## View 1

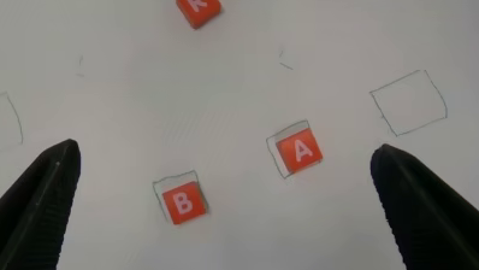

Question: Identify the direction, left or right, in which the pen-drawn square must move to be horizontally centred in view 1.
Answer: Left.

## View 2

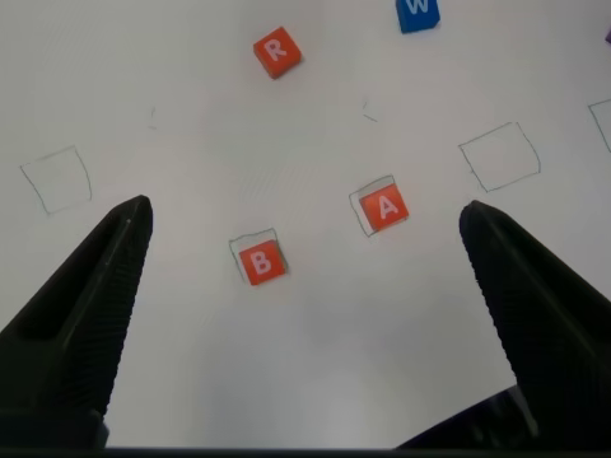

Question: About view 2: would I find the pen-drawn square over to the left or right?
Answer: Right.

